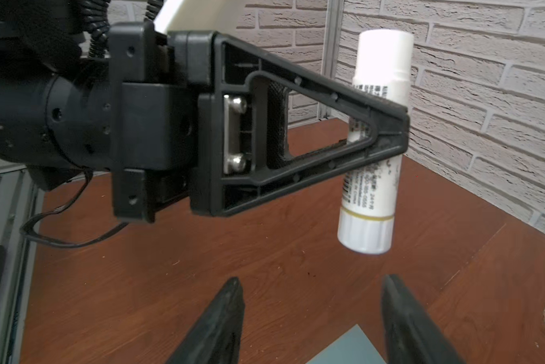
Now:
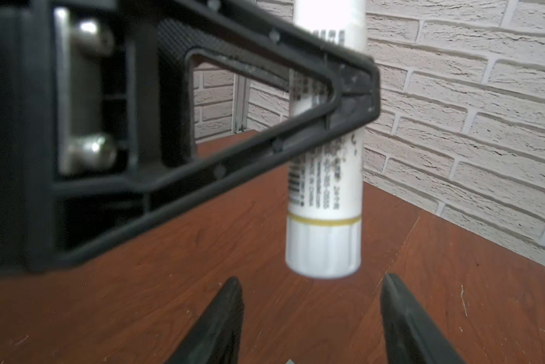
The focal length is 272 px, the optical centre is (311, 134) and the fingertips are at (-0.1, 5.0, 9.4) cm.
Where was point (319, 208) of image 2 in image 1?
[359, 206]
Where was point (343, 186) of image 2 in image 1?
[377, 194]
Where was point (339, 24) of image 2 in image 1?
[383, 81]
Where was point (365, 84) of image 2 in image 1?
[397, 127]
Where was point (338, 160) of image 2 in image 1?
[375, 176]
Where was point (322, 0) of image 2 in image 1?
[373, 64]
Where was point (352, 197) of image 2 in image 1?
[384, 202]
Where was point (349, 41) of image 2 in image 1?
[390, 93]
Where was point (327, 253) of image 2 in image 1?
[362, 237]
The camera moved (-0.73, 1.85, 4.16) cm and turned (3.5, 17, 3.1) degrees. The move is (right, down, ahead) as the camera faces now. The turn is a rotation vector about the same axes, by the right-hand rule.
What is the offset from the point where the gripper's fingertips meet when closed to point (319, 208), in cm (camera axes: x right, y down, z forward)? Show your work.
Same point in image 1: (359, 206)
Lens distortion: small, but non-square pixels can throw off triangulation
Estimated depth ≈ 7.9 cm
Right of the camera ≈ 0.2 cm
Down from the camera ≈ 2.0 cm
From the fingertips = (right, down, depth) - fingertips = (0.2, 2.0, 7.9) - (-0.1, 5.0, 9.4) = (0.3, -3.0, -1.5) cm
If I closed now, would that point be between the fingertips? no
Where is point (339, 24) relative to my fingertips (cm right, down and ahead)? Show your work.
Same point in image 1: (383, 81)
Lens distortion: small
Without the rotation = (383, 81) rotated by (-3.5, -17, -3.1) degrees = (298, 98)
Parallax in y = 98 - 24 = 74 px
Pixels from centre = 98 - 134 = -36 px
Depth = (focal length · move down - pixels from centre · move ahead) / parallax = (272 · 1.85 - (-36) · 4.16) / 74 = (503.2 - (-149.76)) / 74 = 652.96 / 74 = 8.8 cm
Right of the camera ≈ 0.9 cm
Down from the camera ≈ -3.3 cm
From the fingertips = (right, down, depth) - fingertips = (0.9, -3.3, 8.8) - (-0.1, 5.0, 9.4) = (1.0, -8.3, -0.6) cm
If I closed now, would that point be between the fingertips? no
